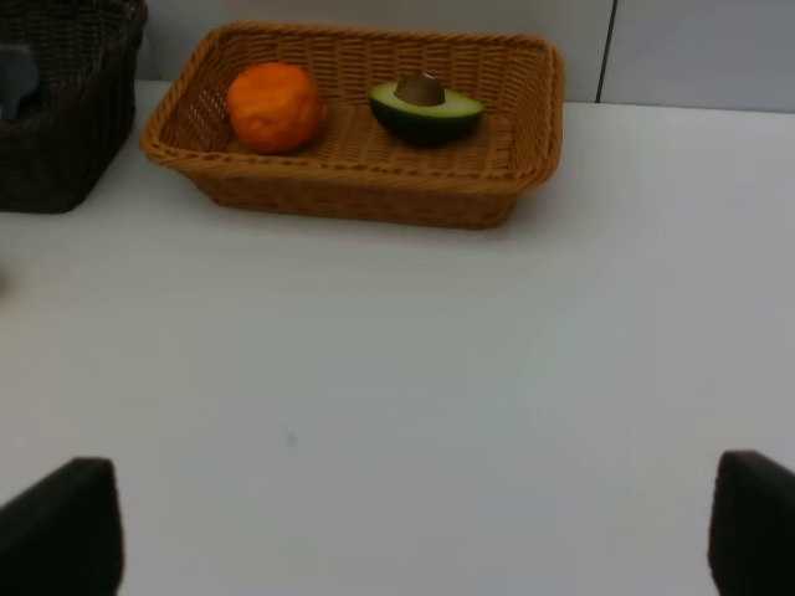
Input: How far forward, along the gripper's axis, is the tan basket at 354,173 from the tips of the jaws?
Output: 0.39m.
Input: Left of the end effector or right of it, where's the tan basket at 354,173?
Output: Left.
